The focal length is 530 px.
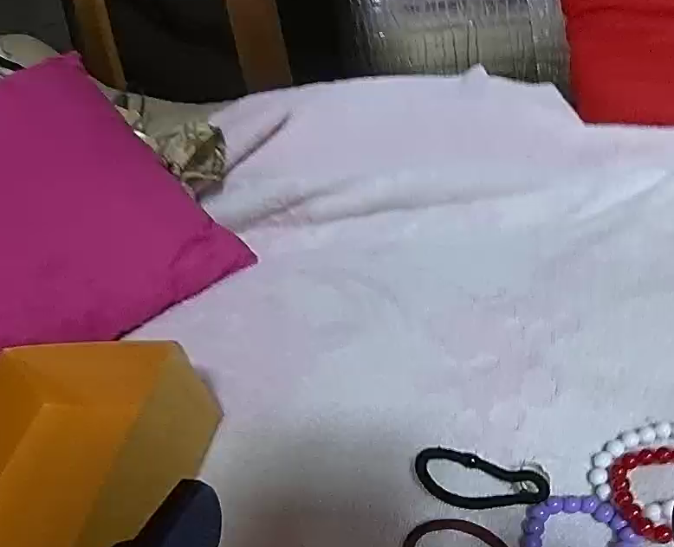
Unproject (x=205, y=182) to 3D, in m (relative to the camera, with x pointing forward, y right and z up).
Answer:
(0.583, -0.150, 0.104)

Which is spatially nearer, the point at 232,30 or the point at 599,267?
the point at 599,267

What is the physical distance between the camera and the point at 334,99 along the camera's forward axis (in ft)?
2.026

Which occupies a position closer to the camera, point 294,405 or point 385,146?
point 294,405

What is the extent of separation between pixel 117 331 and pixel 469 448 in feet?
1.037

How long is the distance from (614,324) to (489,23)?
0.760 meters

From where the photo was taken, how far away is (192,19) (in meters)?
0.833

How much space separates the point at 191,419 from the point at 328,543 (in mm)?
107

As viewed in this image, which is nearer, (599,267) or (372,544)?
(372,544)

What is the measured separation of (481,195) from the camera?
0.490 metres

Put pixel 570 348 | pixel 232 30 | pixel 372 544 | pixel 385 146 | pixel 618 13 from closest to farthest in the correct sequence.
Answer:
pixel 372 544, pixel 570 348, pixel 385 146, pixel 618 13, pixel 232 30

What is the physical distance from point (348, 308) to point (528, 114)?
31.7 cm

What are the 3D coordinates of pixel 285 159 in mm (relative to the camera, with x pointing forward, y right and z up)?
(578, -59, 125)

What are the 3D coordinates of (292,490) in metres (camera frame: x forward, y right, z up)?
(0.258, -0.026, -0.110)

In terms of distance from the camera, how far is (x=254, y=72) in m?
0.860

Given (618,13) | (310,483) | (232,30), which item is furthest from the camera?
(232,30)

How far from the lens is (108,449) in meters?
0.318

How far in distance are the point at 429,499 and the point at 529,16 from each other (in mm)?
875

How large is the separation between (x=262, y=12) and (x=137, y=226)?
50.8 centimetres

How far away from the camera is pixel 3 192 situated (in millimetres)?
406

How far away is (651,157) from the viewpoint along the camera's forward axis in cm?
48.2

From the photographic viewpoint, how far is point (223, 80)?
0.885 meters

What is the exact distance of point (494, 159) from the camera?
0.507m
